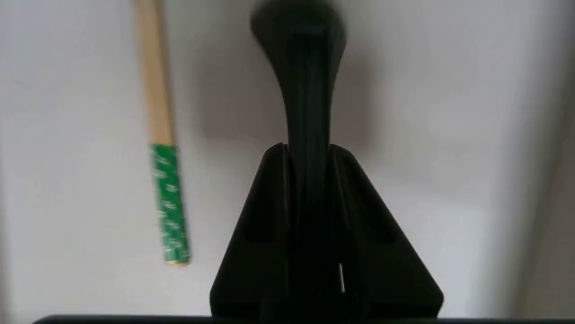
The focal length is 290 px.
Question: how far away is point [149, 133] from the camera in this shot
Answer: Its depth is about 7.2 in.

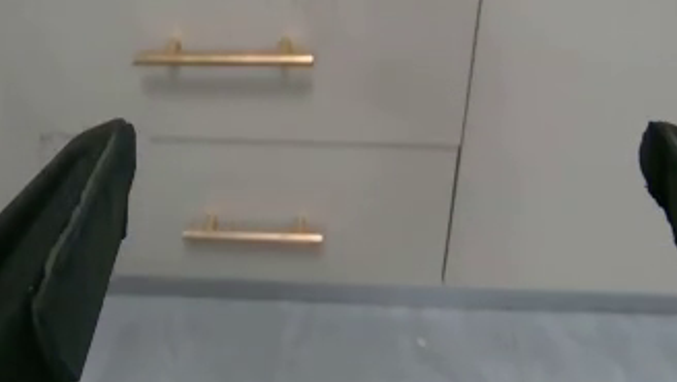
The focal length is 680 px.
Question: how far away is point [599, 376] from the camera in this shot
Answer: Its depth is about 32.1 in.

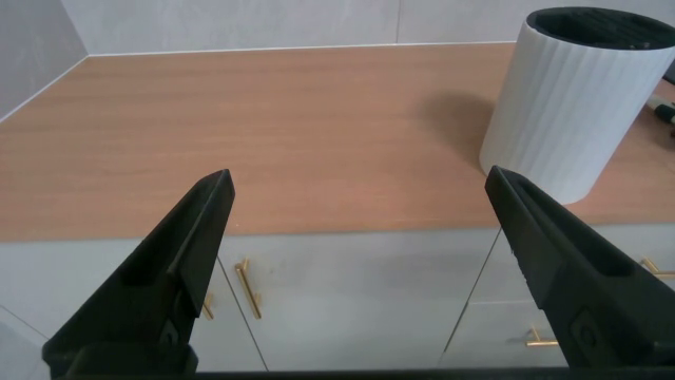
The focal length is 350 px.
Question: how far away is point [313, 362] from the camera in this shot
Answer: Its depth is about 32.8 in.

